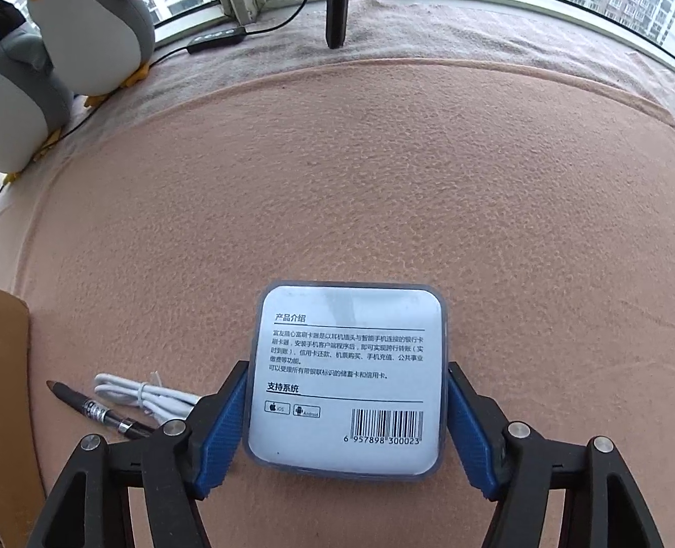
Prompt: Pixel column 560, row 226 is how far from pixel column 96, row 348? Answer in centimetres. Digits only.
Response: 27.5

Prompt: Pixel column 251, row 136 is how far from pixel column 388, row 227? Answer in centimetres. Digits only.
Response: 10.8

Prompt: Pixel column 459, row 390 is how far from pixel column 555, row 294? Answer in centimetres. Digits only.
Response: 8.0

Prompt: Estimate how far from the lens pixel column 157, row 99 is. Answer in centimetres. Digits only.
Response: 22.3

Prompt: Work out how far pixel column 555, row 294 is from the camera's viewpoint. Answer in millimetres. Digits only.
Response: 126

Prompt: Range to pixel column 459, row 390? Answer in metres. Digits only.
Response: 0.091

